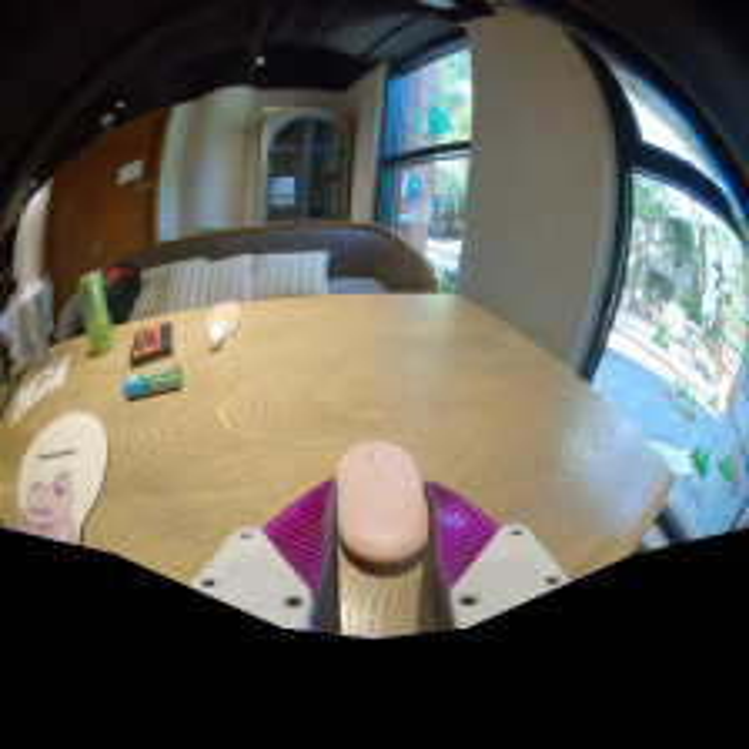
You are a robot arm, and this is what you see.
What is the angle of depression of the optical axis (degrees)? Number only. 32
